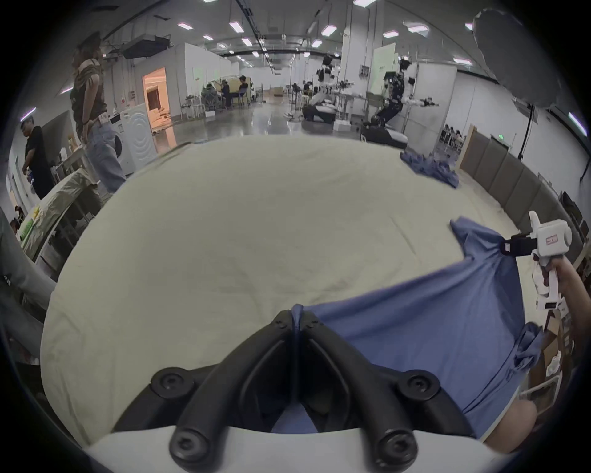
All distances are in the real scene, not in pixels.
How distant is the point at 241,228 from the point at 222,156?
390 millimetres

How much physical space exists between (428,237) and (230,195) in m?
0.453

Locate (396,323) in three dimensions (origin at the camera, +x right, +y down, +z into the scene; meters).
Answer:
(0.126, 0.107, 0.177)

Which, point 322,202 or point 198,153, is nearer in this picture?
point 322,202

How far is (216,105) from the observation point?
440.2 centimetres

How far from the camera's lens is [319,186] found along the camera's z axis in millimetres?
410

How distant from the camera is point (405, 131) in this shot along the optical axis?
2.590m

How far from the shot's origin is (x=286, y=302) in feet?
0.702

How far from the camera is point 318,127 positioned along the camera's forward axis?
2.956 metres

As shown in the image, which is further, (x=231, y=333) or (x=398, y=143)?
(x=398, y=143)

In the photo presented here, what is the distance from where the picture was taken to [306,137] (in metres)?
0.723

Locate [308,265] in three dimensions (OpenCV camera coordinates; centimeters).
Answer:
(2.0, 4.2, 25.4)

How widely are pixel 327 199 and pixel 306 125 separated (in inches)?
135.93

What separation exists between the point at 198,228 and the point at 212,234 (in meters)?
0.039

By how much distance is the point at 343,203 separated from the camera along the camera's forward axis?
0.368m

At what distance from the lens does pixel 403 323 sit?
6.98 inches

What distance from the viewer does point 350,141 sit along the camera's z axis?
0.755m

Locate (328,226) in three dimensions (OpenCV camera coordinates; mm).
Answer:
(61, -20, 315)

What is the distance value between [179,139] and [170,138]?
55.3 centimetres

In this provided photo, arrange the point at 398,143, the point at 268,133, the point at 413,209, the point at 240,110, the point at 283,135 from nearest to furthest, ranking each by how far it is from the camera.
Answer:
1. the point at 413,209
2. the point at 283,135
3. the point at 398,143
4. the point at 268,133
5. the point at 240,110

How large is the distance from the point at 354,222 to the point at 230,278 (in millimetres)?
243

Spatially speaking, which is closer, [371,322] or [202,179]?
[371,322]

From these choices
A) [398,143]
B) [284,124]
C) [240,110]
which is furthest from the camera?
[240,110]
